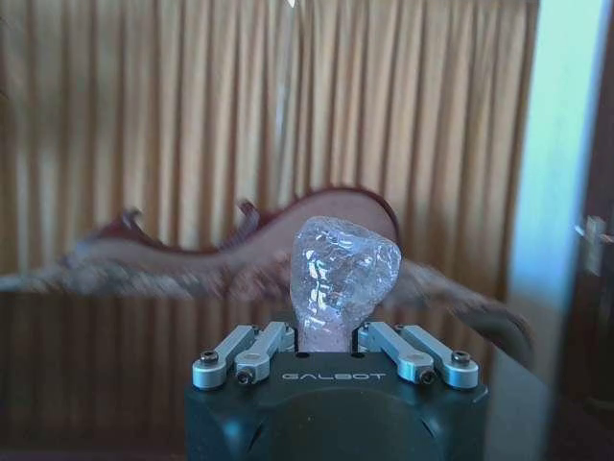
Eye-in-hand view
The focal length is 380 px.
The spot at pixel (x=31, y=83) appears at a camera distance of 225 centimeters.
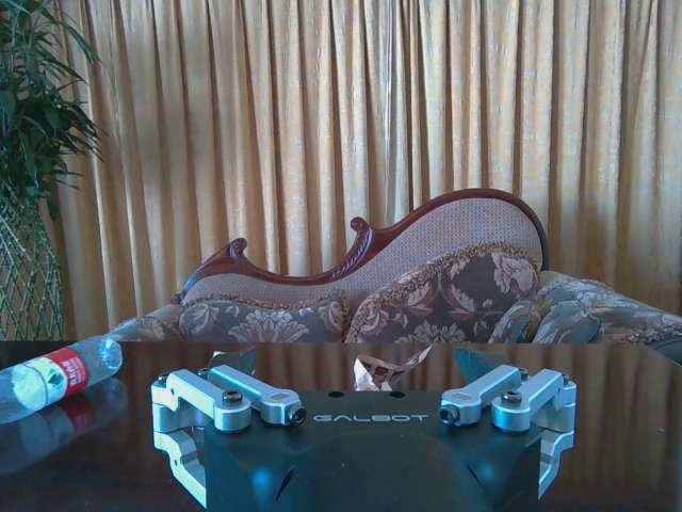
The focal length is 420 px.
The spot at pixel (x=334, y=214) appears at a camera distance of 241 centimeters.
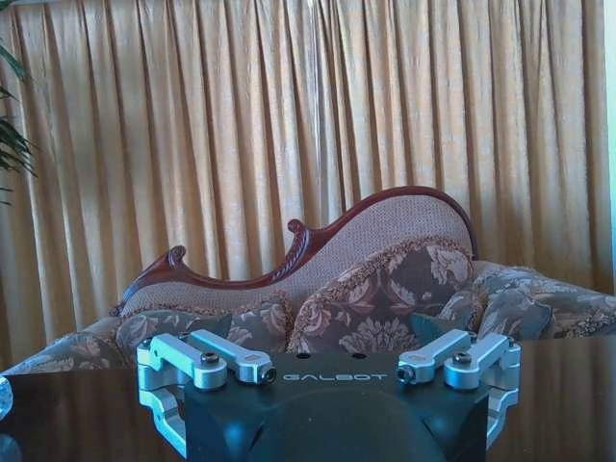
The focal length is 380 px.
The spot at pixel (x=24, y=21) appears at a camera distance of 220 centimeters.
